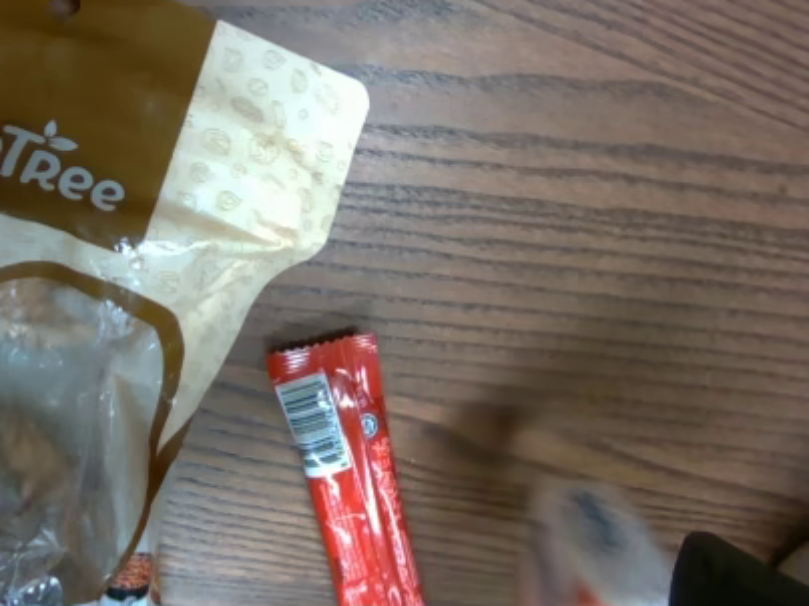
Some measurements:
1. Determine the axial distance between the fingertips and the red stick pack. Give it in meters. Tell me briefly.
Looks like 0.100 m.
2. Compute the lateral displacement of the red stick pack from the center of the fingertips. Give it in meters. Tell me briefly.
0.002 m to the right to line up with the red stick pack.
